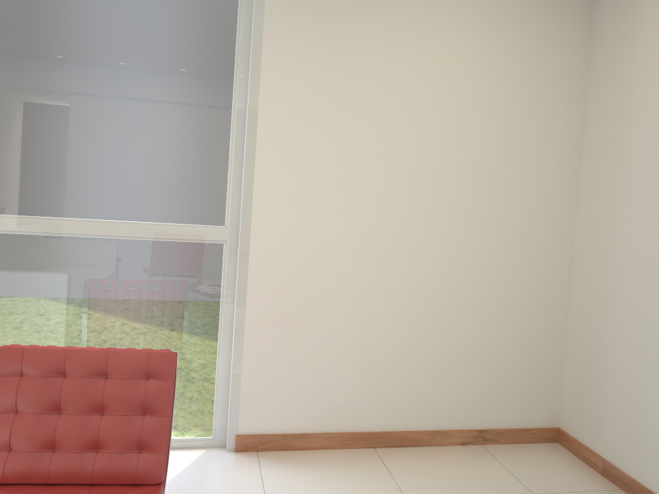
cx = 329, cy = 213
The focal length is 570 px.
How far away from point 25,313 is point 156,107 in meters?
1.31

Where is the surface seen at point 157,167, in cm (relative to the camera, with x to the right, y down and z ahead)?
(-95, -25, 315)

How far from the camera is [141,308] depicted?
3.17 meters

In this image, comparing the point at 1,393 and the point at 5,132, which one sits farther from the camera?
the point at 5,132

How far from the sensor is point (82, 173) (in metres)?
3.07

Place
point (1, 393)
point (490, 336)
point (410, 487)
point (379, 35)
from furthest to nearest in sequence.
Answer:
point (490, 336)
point (379, 35)
point (410, 487)
point (1, 393)

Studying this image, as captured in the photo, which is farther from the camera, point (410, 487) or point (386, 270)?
point (386, 270)

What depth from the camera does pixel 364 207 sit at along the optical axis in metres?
3.34

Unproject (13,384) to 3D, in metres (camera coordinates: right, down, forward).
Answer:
(-1.24, 0.67, 2.23)

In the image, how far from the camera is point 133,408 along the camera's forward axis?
2.26m

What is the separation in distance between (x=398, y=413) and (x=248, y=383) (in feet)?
3.05

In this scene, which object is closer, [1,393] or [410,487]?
[1,393]

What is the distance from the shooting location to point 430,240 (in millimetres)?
3431

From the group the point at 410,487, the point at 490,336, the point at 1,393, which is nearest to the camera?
the point at 1,393

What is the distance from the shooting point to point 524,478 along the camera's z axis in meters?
3.15

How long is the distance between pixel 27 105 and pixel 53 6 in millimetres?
542

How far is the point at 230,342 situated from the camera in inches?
129

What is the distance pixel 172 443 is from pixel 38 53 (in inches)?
88.6

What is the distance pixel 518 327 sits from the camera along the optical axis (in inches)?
141

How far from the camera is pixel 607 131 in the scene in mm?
3392

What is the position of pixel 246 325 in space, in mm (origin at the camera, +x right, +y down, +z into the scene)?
(-468, 637, 3227)

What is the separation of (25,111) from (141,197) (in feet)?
2.40

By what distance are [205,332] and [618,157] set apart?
258 cm
